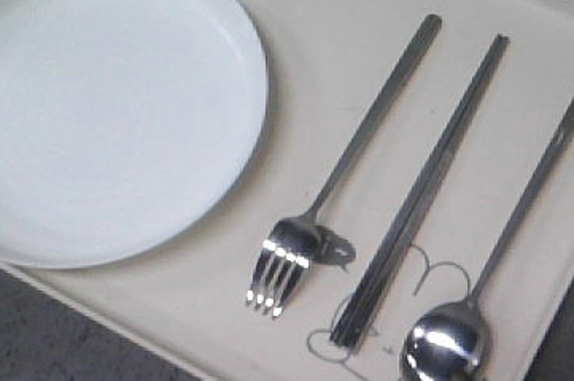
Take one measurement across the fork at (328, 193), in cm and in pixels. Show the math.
Real span ≈ 17.9 cm
Opposite edges: (252, 307), (441, 25)
Span in pixels = sqrt((441 - 252)^2 + (307 - 25)^2) = 339 px
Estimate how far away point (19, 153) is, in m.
0.399
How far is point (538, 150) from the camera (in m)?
0.393
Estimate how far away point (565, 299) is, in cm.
37.0
